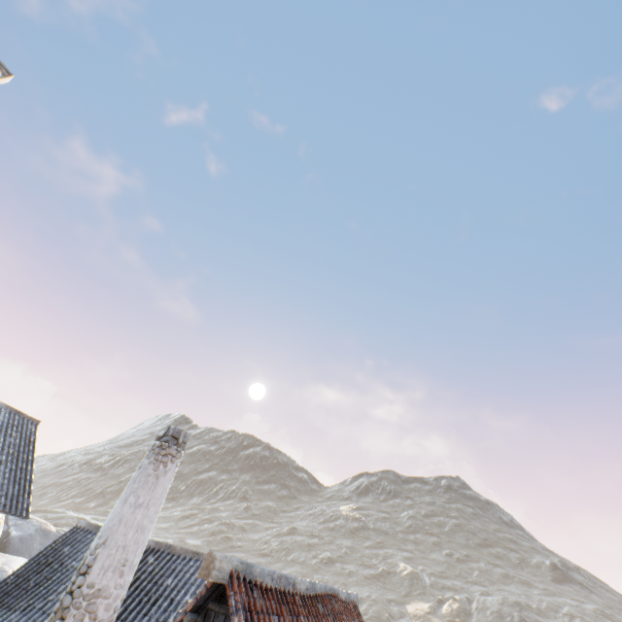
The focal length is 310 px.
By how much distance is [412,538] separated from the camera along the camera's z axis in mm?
69062

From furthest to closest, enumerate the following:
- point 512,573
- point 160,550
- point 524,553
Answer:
point 524,553 → point 512,573 → point 160,550

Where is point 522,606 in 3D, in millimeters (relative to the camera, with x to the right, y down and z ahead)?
(29418, 41185, 43281)

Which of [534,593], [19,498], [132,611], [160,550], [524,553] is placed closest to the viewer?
[132,611]

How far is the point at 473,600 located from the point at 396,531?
86.3ft

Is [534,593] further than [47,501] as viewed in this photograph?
No

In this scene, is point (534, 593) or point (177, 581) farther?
point (534, 593)

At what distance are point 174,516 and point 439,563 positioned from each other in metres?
54.9

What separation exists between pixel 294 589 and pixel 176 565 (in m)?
3.38

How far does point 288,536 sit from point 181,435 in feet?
224

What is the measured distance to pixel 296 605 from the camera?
20.1 feet

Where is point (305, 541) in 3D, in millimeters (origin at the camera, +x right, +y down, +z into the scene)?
(-1022, 44114, 59438)

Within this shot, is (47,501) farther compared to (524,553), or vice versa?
(47,501)

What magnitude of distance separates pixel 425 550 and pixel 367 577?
22.2 m

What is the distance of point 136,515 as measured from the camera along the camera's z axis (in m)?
6.01

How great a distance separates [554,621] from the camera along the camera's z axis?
143ft

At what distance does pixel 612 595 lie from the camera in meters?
74.0

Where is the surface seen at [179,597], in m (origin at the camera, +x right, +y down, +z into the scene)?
(-2.92, 6.36, 6.91)

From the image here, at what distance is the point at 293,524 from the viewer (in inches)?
2785

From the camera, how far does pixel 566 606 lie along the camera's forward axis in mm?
47969

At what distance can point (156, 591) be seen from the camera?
717 centimetres

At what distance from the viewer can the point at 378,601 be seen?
138ft

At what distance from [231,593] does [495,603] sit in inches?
2380
